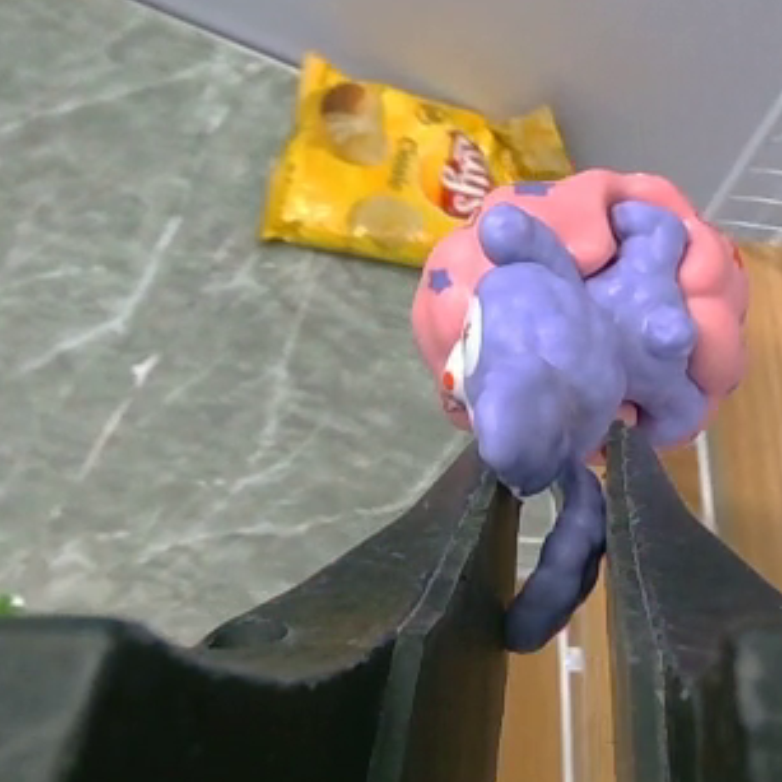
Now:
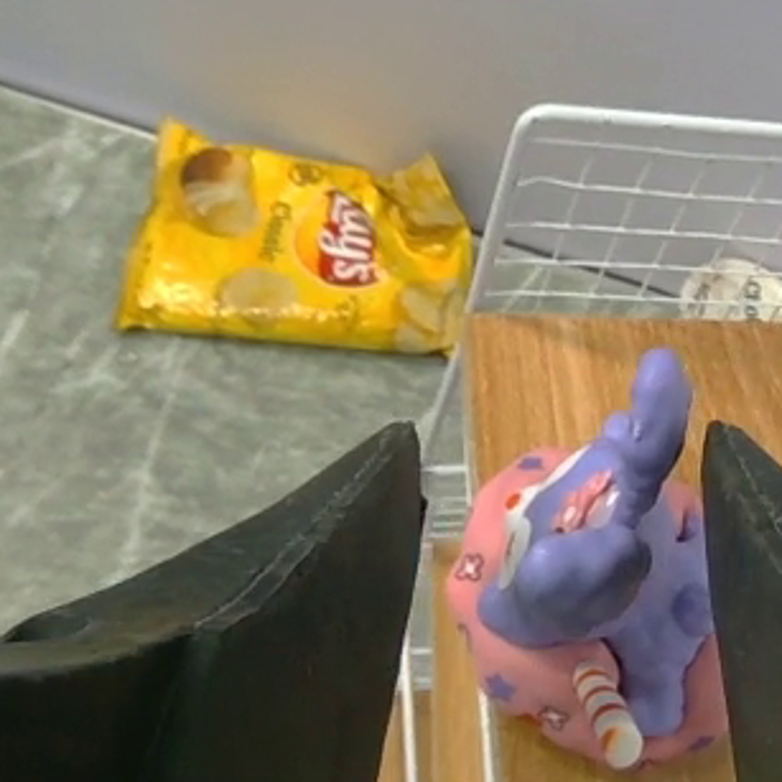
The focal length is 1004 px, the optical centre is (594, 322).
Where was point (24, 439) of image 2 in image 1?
[178, 329]
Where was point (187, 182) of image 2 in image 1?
[326, 112]
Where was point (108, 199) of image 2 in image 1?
[251, 122]
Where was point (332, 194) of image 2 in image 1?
[454, 135]
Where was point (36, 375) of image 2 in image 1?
[189, 274]
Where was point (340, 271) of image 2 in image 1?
[459, 205]
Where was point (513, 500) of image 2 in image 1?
moved
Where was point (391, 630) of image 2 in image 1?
on the gripper
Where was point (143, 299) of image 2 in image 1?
[286, 214]
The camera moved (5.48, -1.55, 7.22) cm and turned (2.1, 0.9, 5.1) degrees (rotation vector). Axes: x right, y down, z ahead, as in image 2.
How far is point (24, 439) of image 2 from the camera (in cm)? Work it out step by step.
In image 1: (178, 329)
Lens distortion: small
Corrected for the turn = (178, 329) rotated by (-2.1, -0.9, -5.1) degrees = (163, 404)
Parallax in x = 163 - 24 = 139 px
Pixels from centre = 163 - 594 = -431 px
Depth = (focal length · move right - pixels from centre · move ahead) / parallax = (1004 · 5.48 - (-431) · 7.22) / 139 = (5501.92 - (-3111.82)) / 139 = 8613.74 / 139 = 62.0 cm
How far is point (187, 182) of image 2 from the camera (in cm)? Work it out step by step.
In image 1: (326, 112)
Lens distortion: small
Corrected for the turn = (326, 112) rotated by (-2.1, -0.9, -5.1) degrees = (295, 174)
Parallax in x = 295 - 187 = 108 px
Pixels from centre = 295 - 594 = -299 px
Depth = (focal length · move right - pixels from centre · move ahead) / parallax = (1004 · 5.48 - (-299) · 7.22) / 108 = (5501.92 - (-2158.78)) / 108 = 7660.7 / 108 = 70.9 cm
